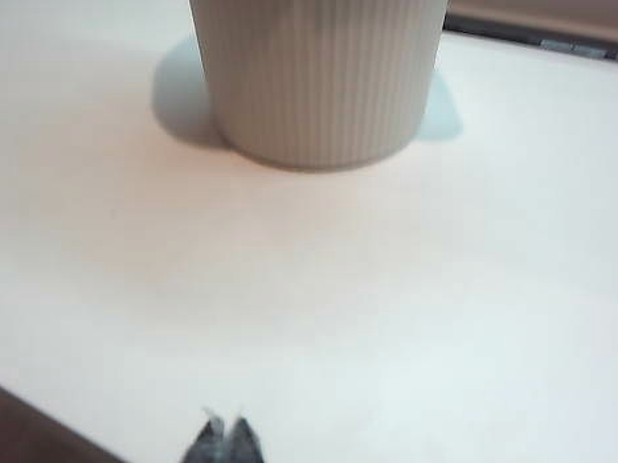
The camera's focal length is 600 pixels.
Compared with pixel (581, 423), is pixel (323, 195) farther from the camera? Reply YES or NO.
YES
Compared with pixel (441, 21), is pixel (129, 109) farther from the camera? Reply YES or NO.
YES
Compared with pixel (8, 147), is pixel (453, 56) farther from the camera? Reply YES or NO.
YES
